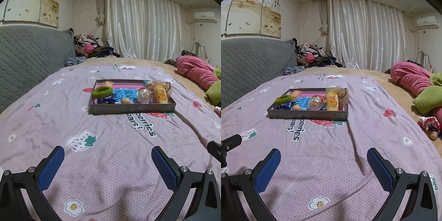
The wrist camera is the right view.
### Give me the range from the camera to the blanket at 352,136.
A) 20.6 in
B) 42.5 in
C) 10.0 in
C)

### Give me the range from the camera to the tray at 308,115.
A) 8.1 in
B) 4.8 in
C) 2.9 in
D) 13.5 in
D)

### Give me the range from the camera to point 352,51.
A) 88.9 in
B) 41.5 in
A)

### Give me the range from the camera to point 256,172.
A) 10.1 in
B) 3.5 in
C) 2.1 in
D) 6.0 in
C)

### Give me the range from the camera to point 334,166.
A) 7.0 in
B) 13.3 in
A)

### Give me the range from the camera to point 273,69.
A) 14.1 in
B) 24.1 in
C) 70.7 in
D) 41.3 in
D)

